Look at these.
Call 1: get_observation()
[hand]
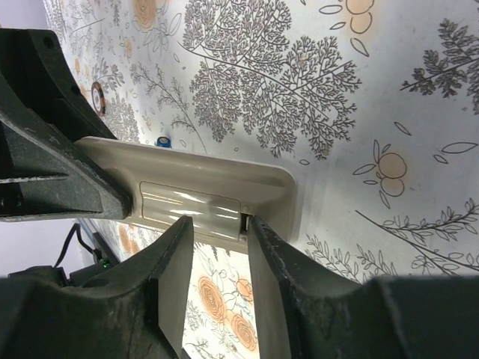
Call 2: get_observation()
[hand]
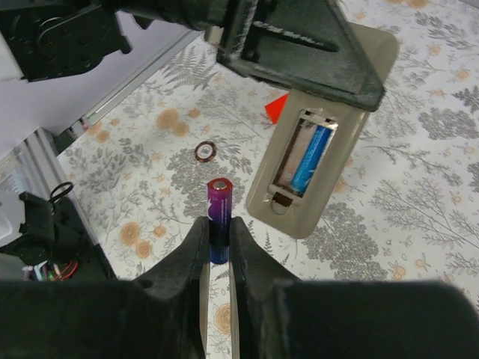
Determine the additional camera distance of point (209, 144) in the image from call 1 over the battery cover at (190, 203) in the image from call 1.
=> 5.3 centimetres.
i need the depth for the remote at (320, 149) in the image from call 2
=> 19.7 centimetres.
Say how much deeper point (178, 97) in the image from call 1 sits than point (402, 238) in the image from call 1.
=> 10.5 centimetres.
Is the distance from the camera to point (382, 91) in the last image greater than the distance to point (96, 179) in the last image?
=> No.
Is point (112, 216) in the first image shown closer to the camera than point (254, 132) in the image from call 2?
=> Yes.
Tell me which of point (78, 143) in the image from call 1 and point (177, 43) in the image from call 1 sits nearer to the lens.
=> Point (78, 143) in the image from call 1.
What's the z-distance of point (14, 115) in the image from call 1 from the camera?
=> 15.5 centimetres.
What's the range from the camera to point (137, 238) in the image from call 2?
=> 52.2 centimetres.
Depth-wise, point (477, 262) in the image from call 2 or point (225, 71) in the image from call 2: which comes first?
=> Point (477, 262) in the image from call 2.
